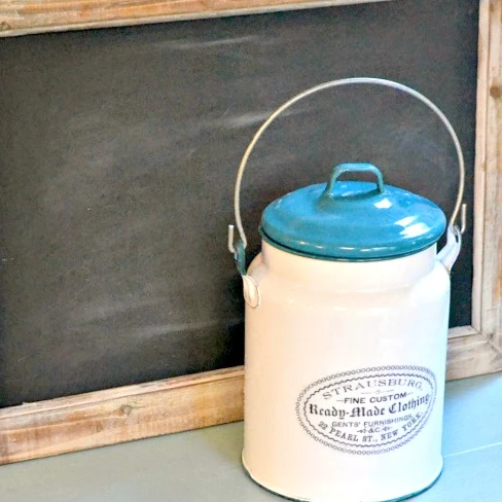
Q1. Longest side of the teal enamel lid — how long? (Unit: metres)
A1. 0.13

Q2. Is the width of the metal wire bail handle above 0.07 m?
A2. Yes

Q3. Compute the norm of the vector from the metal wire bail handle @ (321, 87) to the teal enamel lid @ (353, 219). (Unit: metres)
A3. 0.11

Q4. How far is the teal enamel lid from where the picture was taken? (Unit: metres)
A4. 1.30

